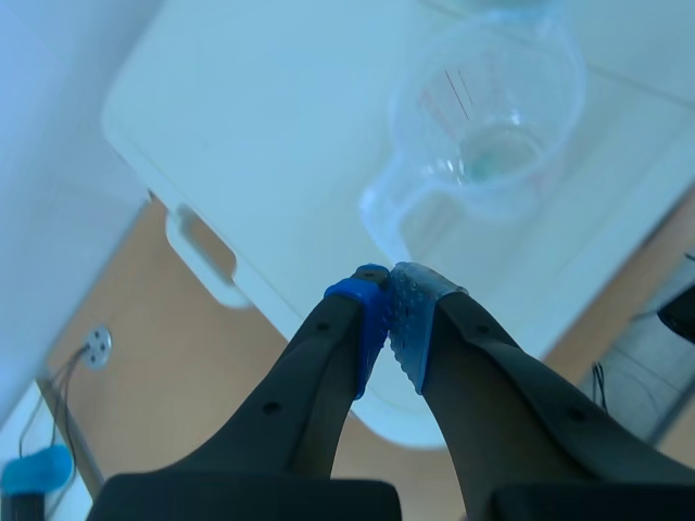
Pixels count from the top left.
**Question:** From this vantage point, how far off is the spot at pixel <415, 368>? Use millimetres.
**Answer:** Approximately 115 millimetres.

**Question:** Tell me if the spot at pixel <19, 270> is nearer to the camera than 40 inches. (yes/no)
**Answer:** Yes.

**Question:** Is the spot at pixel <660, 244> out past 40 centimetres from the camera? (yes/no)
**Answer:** No.

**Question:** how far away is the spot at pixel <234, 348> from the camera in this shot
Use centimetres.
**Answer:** Approximately 61.8 centimetres.

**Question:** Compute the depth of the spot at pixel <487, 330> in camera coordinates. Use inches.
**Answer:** It's roughly 3.6 inches from the lens.

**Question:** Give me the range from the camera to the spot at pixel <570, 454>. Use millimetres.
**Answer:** Around 59 millimetres.

